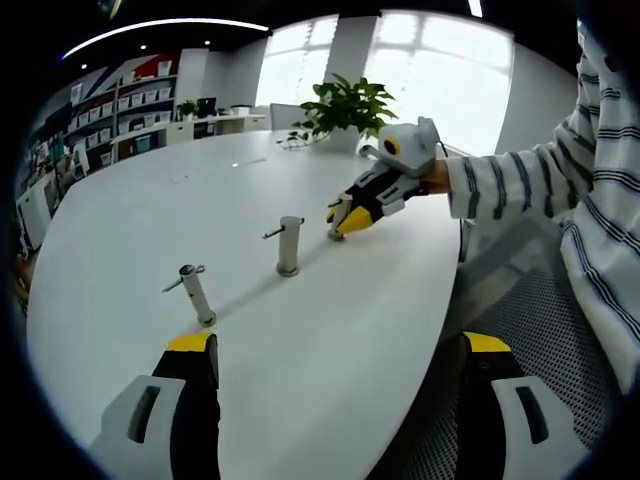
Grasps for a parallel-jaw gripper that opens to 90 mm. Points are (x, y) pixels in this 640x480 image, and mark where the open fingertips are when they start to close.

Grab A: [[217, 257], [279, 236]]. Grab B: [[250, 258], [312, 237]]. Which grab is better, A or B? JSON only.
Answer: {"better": "B", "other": "slips"}

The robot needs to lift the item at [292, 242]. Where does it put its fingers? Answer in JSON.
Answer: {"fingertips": [[253, 260], [310, 237]]}

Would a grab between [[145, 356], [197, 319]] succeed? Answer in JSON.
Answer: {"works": false, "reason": "misses"}

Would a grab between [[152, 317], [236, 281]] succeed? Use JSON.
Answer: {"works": true}

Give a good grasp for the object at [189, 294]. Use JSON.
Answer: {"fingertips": [[167, 315], [219, 284]]}

